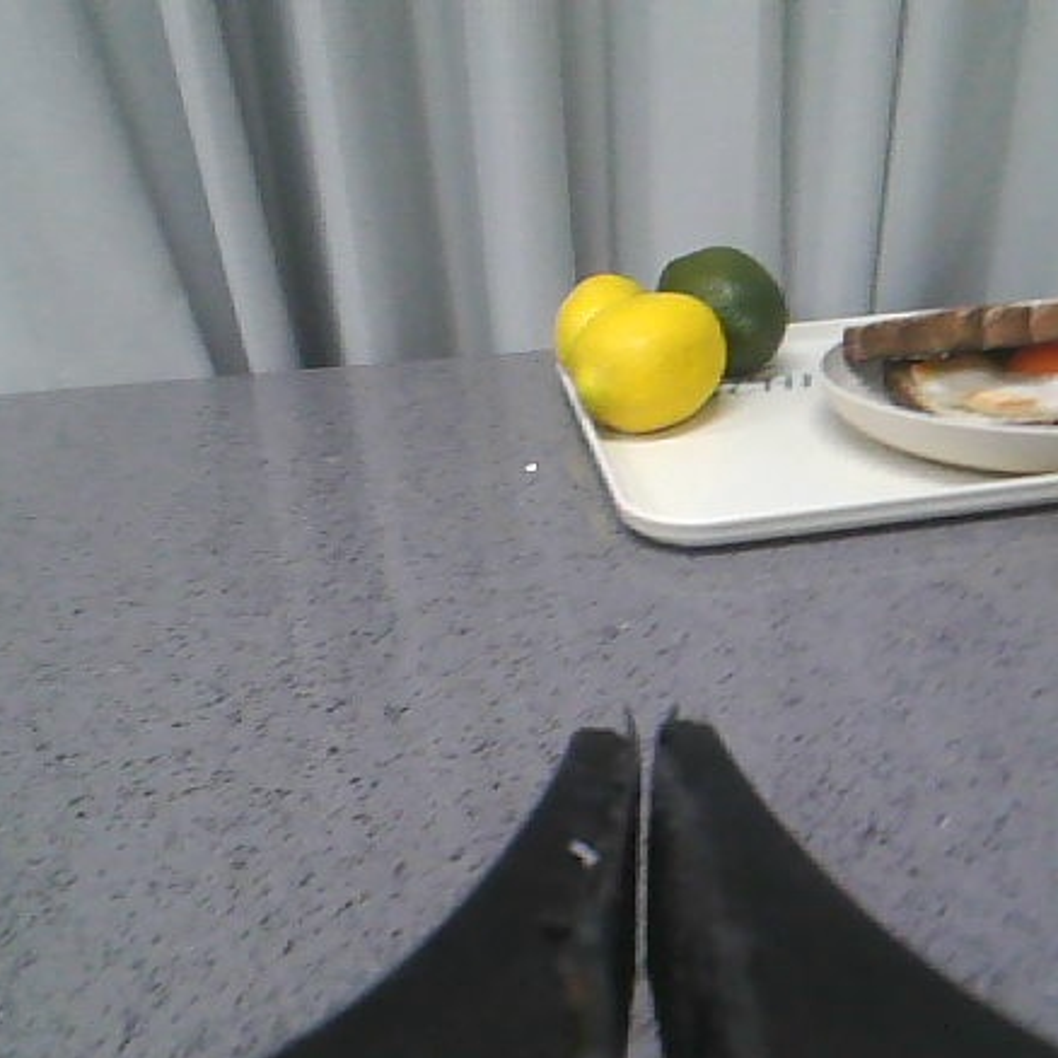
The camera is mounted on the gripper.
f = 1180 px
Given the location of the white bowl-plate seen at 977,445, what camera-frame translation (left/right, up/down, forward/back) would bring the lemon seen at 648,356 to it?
13.0 cm right, 4.5 cm down, 6.4 cm back.
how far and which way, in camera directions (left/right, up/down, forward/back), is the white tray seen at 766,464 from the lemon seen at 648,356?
5.2 cm right, 5.0 cm down, 1.4 cm back.
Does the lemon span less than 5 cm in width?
No.
